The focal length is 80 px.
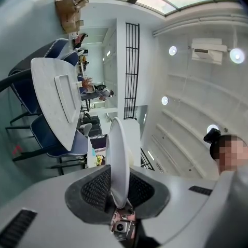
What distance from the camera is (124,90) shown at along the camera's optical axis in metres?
4.546

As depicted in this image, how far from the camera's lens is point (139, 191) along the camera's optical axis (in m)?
0.066

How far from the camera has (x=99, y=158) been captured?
5.073 ft

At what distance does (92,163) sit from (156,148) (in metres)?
6.479

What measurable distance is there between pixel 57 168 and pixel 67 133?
1.272 metres

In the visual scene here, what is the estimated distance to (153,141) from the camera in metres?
6.932

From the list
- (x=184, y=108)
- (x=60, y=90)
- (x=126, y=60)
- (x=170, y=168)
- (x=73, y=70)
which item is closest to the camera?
(x=60, y=90)

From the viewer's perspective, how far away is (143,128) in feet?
22.465

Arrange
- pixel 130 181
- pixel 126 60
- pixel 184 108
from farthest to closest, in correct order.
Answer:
1. pixel 184 108
2. pixel 126 60
3. pixel 130 181

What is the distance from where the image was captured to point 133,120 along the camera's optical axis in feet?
17.650

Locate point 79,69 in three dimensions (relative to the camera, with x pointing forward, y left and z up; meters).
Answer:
(4.467, 3.133, 4.027)

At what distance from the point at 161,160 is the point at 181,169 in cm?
191.3

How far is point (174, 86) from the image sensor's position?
14.757ft

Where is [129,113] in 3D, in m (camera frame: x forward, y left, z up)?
(5.639, -0.397, 0.728)

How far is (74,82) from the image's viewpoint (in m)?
0.888

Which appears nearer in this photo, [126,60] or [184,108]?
[126,60]

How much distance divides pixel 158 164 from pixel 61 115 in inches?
287.88

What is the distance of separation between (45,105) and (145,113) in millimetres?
6276

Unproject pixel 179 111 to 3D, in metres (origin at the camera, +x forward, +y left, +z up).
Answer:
(4.522, -3.562, 0.781)

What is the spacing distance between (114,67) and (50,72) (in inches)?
187.54

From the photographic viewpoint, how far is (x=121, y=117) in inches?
217.00

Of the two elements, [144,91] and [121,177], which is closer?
[121,177]

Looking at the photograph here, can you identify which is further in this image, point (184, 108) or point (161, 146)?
point (161, 146)
